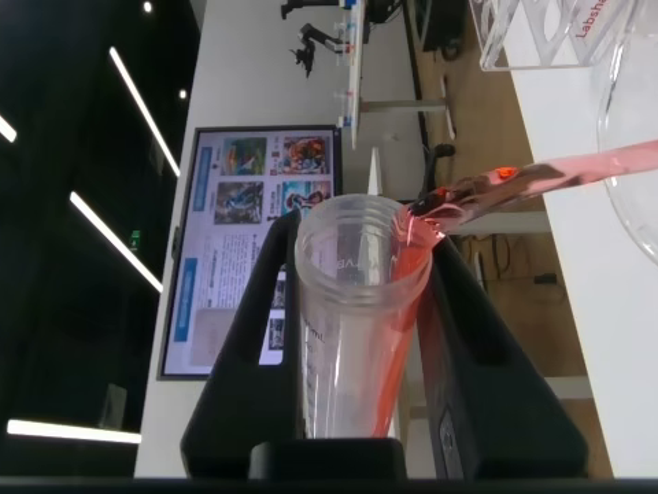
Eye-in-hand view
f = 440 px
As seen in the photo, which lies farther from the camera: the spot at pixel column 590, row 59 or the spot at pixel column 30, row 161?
Of the spot at pixel column 590, row 59 and the spot at pixel column 30, row 161, the one farther from the camera is the spot at pixel column 30, row 161.

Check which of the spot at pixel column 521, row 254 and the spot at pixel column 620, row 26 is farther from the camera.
When the spot at pixel column 521, row 254 and the spot at pixel column 620, row 26 are compared by camera distance, the farther is the spot at pixel column 521, row 254.

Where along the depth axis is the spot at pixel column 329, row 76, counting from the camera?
The distance between the camera and the spot at pixel column 329, row 76 comes out to 408cm.

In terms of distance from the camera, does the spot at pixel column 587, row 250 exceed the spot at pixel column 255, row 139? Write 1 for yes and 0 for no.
0

